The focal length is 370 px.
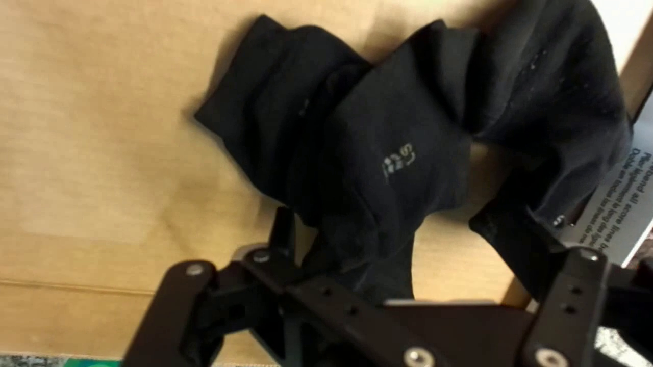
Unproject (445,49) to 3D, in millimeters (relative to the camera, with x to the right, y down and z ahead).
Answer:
(49, -56, 155)

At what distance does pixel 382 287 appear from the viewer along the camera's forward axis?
8.46 inches

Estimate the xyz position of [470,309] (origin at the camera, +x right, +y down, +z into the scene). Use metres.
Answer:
(0.036, 0.032, 0.095)

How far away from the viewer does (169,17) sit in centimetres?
15.8

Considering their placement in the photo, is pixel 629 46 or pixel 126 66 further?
pixel 629 46

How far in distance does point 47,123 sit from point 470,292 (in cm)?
25.6

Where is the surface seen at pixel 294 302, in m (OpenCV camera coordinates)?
(-0.008, 0.028, 0.090)

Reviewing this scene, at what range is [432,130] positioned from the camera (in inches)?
6.64

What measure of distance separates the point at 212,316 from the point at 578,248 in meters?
0.116

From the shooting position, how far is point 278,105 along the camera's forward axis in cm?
16.5

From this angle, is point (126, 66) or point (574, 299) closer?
point (574, 299)

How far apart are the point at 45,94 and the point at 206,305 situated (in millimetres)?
136

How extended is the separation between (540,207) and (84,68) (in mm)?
213

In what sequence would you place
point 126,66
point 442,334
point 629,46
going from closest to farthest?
point 442,334 → point 126,66 → point 629,46

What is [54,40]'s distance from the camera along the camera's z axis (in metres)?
0.157

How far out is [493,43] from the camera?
0.527 ft

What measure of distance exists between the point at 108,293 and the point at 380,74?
0.617 ft

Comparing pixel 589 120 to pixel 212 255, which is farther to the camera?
pixel 212 255

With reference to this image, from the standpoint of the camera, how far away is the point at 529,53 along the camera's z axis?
16.8 centimetres

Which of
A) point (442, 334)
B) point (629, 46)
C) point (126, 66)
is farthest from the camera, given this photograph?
point (629, 46)

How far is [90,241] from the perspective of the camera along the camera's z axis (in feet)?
0.649

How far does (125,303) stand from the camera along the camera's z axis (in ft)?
0.671

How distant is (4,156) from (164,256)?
8.6cm
